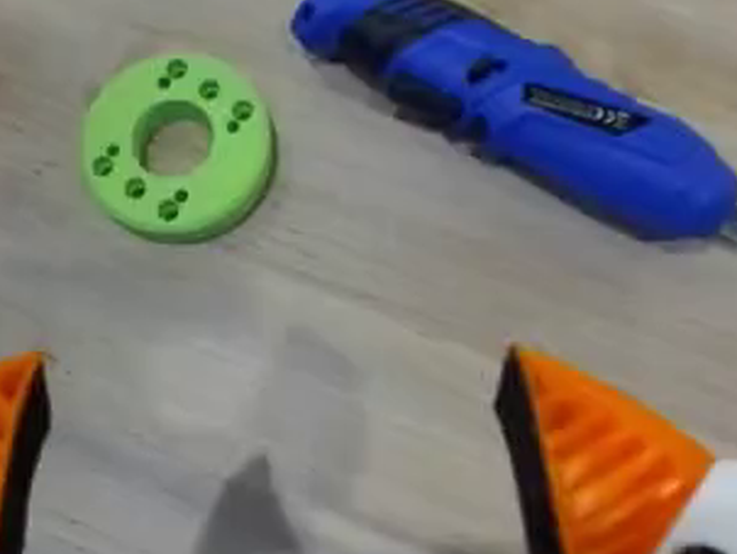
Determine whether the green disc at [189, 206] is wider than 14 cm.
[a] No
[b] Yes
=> a
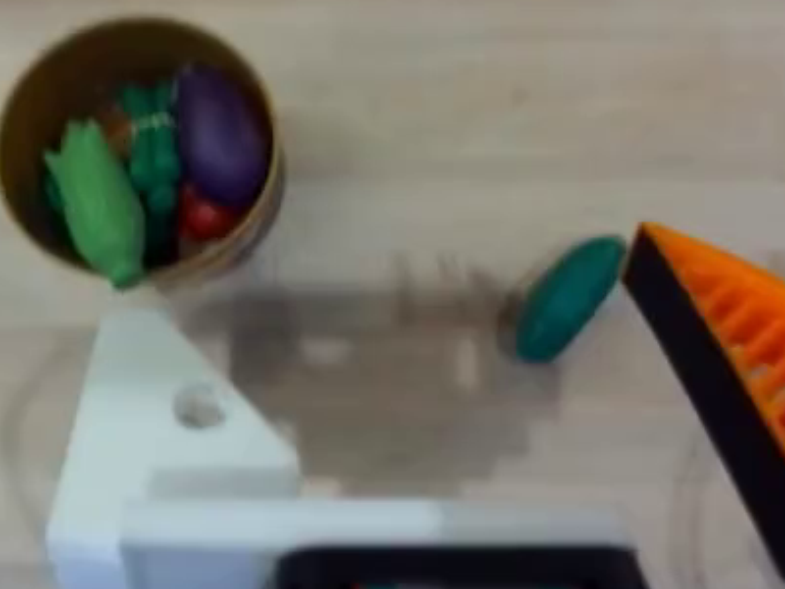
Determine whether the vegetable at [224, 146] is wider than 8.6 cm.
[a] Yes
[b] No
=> b
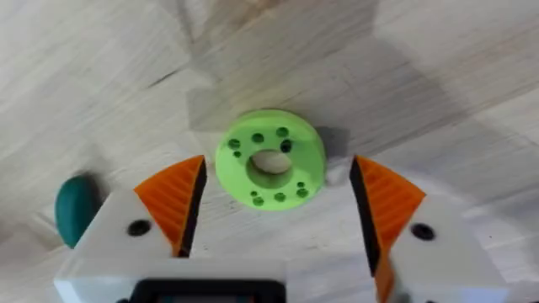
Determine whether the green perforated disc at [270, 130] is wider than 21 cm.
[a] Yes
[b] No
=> b
